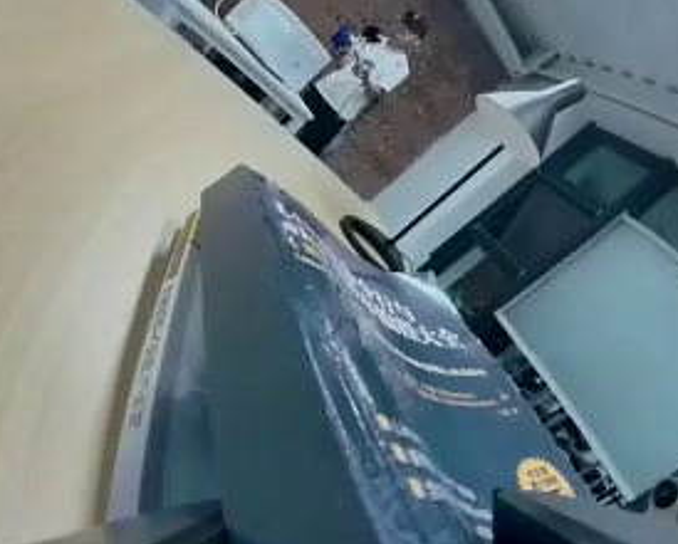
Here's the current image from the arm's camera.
distance camera the spot at (x=176, y=263)
Answer in m.
Somewhere near 0.20 m.
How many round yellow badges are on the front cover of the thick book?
One
Work out which of the surface at (x=444, y=248) and the surface at (x=92, y=399) is closer to the camera.
The surface at (x=92, y=399), by the look of it.
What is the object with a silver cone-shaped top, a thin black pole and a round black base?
A lamp
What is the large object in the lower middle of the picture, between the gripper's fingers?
It is a thick, dark blue book with Chinese writing on its cover.
